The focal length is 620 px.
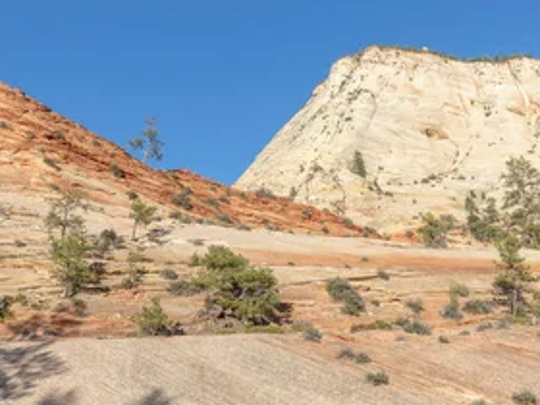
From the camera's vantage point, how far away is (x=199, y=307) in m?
32.3

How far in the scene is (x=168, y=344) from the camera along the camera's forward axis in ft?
70.4

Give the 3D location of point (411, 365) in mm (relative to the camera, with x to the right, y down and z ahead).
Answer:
(4736, 5470, 20381)

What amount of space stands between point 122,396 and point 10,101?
1972 inches

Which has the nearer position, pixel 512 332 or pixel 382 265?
pixel 512 332

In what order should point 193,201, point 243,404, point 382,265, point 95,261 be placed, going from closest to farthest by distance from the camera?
point 243,404
point 95,261
point 382,265
point 193,201

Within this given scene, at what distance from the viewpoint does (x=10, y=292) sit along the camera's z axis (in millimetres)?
31317

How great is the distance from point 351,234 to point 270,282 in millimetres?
35508

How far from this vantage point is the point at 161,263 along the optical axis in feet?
125

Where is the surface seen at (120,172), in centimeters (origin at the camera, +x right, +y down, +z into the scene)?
(-1443, -280, 5978)

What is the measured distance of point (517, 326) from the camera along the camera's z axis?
85.4ft

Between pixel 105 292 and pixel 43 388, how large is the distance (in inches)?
621

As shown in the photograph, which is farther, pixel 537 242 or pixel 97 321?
pixel 537 242

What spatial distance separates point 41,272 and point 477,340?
22.8 m

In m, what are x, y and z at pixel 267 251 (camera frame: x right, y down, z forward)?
(-0.19, 3.46, 42.54)

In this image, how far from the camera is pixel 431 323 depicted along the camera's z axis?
32.4 metres

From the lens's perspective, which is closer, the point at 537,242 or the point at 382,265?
the point at 382,265

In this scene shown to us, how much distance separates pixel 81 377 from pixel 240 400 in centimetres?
485

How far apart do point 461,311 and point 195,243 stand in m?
17.9

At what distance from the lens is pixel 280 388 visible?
60.0 ft

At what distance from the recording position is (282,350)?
21.4m

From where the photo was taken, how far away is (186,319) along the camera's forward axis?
102 ft

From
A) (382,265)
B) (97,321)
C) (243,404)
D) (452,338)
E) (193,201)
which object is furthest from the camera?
(193,201)
